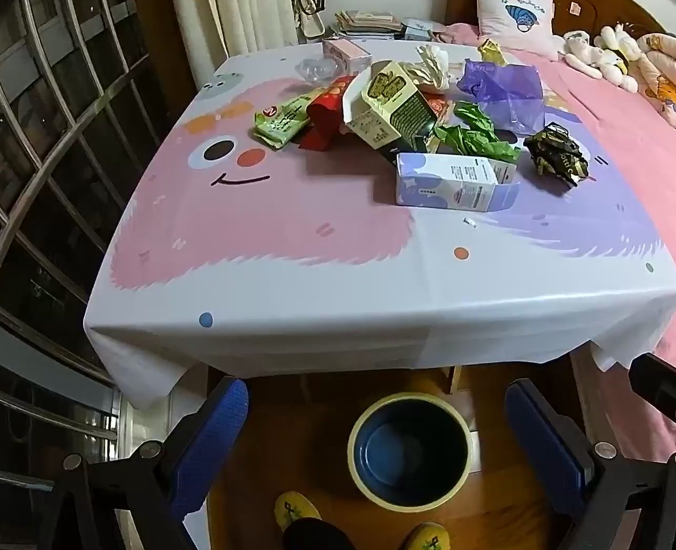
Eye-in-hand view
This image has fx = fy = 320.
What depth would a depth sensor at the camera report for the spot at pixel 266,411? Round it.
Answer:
81 cm
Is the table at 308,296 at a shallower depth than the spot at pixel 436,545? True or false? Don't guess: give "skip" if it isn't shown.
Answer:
True
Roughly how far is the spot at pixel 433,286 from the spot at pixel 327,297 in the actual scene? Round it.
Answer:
8 cm
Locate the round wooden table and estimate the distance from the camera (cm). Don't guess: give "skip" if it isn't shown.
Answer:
skip
